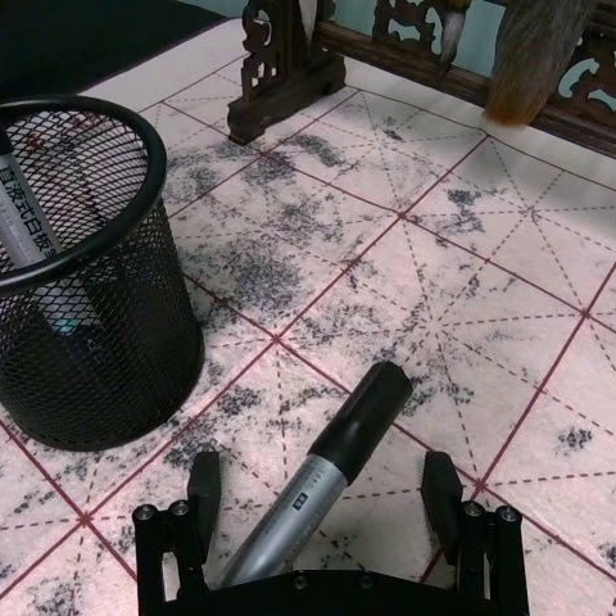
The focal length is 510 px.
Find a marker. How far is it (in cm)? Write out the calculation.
Location: (343, 438)
Edges: (299, 468), (338, 498)
Apparent span = sqrt((338 - 299)^2 + (498 - 468)^2) = 49 px
True span: about 1.6 cm
Depth = focal length * true span / apparent span = 510 * 1.6 / 49 = 16.7 cm
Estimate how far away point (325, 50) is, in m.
0.316
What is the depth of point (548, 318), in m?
0.228
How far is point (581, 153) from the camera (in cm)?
30.5
